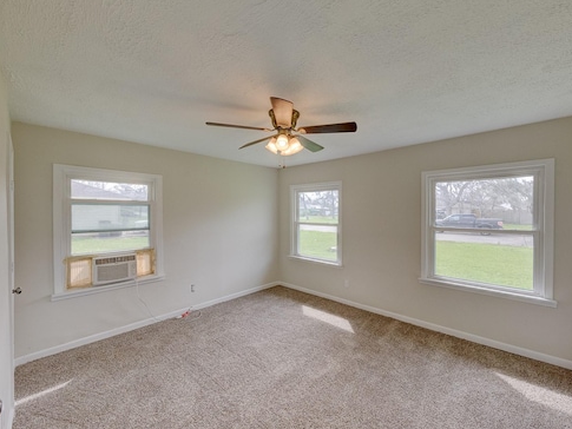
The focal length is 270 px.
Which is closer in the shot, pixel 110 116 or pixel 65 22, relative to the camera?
pixel 65 22

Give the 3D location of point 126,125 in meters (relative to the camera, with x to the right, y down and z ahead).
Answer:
(-1.58, -0.90, 2.98)

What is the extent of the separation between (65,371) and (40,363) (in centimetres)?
39

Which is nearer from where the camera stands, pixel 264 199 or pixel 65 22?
pixel 65 22

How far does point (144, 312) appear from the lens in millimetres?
3734

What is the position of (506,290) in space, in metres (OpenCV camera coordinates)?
(2.37, 0.81, 2.66)

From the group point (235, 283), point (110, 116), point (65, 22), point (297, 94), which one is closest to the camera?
point (65, 22)

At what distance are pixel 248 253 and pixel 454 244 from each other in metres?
3.24

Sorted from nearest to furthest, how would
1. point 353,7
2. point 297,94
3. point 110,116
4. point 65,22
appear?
point 353,7, point 65,22, point 297,94, point 110,116

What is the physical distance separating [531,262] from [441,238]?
89 centimetres

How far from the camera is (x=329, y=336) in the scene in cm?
317

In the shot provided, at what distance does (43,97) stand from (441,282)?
4.18 metres

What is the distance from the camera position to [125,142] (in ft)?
11.8

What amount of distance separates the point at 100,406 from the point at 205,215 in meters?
2.55

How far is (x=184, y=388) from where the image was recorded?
2.39 meters

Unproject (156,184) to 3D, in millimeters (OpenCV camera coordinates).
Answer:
(-1673, -394, 3841)

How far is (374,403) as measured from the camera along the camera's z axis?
80.4 inches

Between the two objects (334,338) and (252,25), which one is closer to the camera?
(252,25)

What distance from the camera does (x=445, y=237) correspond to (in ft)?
10.3

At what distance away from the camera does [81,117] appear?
2.78 metres

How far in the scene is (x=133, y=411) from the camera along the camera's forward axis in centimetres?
214

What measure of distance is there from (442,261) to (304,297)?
228 centimetres

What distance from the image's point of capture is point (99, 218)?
11.4 ft
